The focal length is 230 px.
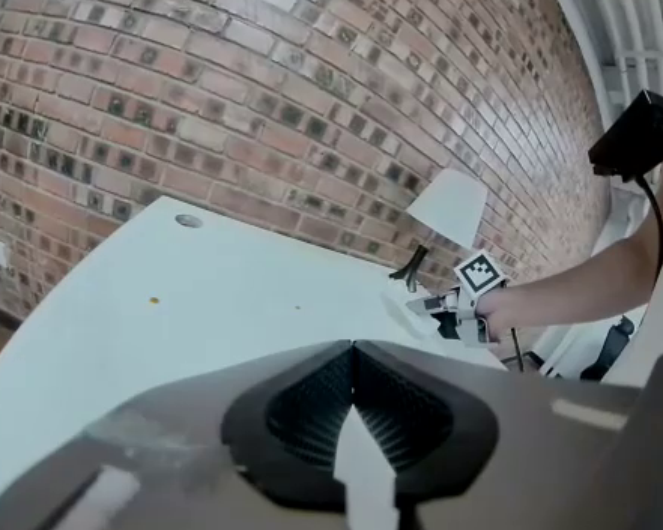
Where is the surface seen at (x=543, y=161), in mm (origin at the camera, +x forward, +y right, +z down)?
(786, 1059, -477)

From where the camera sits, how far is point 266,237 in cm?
53.9

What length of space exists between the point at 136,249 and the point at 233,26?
1.640 feet

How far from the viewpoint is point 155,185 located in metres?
0.451

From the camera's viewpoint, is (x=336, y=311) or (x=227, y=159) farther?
(x=227, y=159)

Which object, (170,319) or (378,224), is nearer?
(170,319)

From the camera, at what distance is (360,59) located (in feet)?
1.378

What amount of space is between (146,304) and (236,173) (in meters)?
0.378

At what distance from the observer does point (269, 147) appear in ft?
1.600

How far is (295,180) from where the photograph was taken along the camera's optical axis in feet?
1.797

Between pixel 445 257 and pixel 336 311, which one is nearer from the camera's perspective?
pixel 336 311

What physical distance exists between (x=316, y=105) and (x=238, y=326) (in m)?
0.499

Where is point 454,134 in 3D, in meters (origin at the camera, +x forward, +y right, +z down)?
(0.597, 0.401, -0.415)

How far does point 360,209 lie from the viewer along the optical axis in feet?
2.110

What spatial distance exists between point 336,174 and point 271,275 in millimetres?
324

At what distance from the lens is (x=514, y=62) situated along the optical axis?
49.4 centimetres

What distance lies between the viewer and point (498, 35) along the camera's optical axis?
0.428 meters
